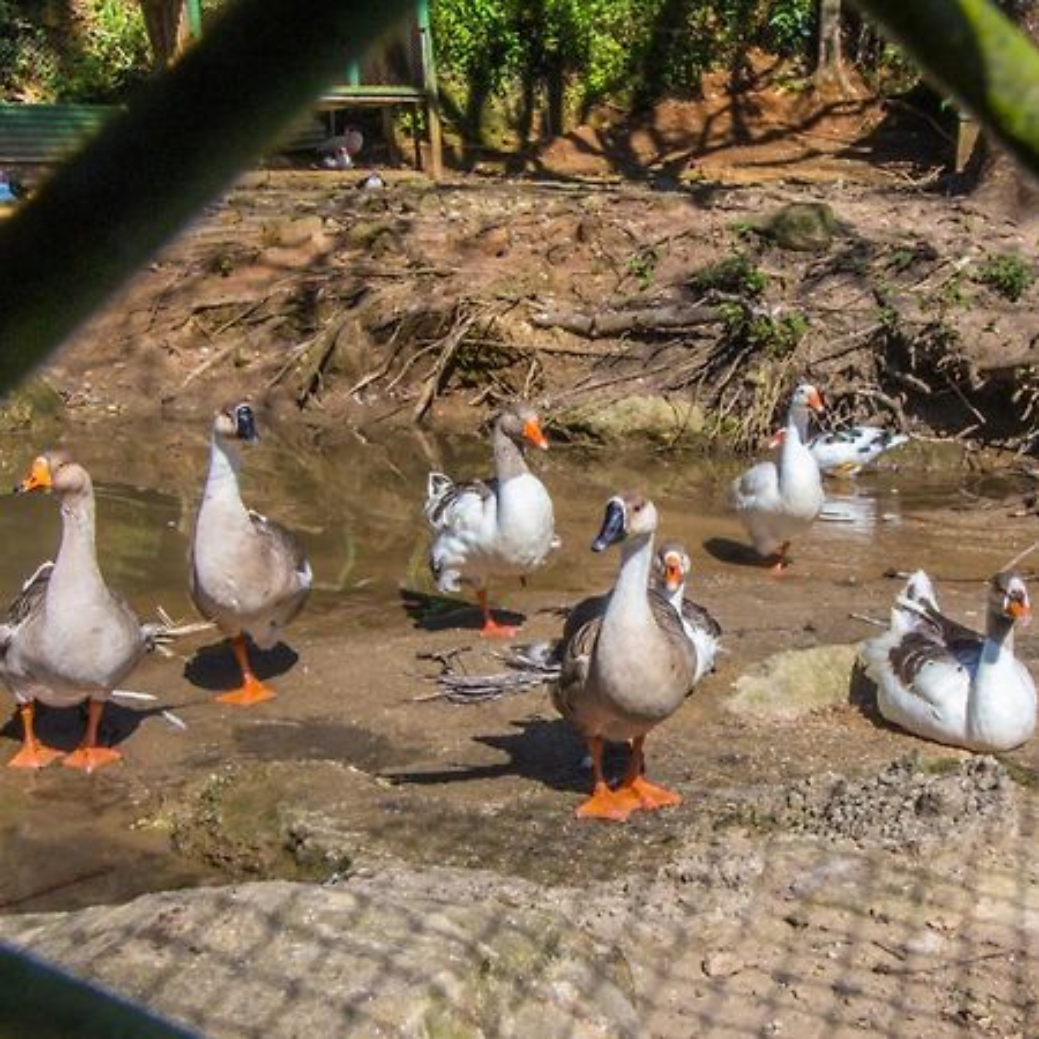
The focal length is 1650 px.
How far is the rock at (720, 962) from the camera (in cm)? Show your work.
Edges: (700, 965), (745, 962)
True span ≈ 10.0 cm
Span in the image = √((745 − 700)² + (965 − 962)²) = 45 px
Depth = focal length × true span ÷ span in the image = 1650 × 10.0 ÷ 45 = 366.7 cm
